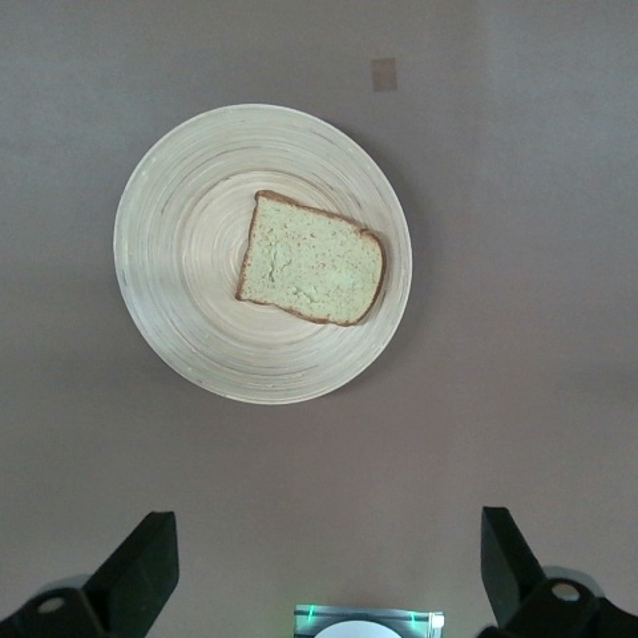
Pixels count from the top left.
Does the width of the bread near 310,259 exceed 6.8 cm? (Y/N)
Y
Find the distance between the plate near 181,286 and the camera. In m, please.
0.549 m
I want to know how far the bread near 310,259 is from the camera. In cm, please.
52.0 cm
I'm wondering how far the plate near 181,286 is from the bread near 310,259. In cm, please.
14.6 cm
